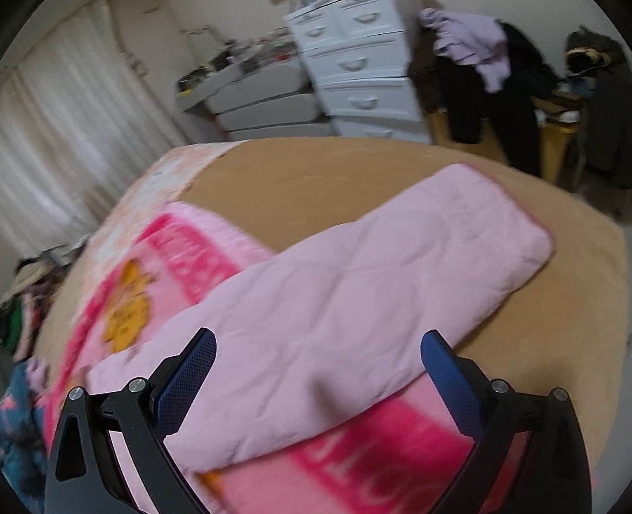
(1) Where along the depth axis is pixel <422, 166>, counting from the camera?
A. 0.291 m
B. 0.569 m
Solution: A.
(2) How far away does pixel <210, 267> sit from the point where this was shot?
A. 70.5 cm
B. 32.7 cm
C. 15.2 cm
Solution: B.
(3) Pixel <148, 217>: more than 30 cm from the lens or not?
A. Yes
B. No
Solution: A.
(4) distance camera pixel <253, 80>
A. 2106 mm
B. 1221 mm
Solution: B.
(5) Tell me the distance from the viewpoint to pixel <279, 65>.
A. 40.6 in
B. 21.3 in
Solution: A.
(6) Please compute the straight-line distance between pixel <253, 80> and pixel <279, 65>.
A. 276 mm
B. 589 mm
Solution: A.
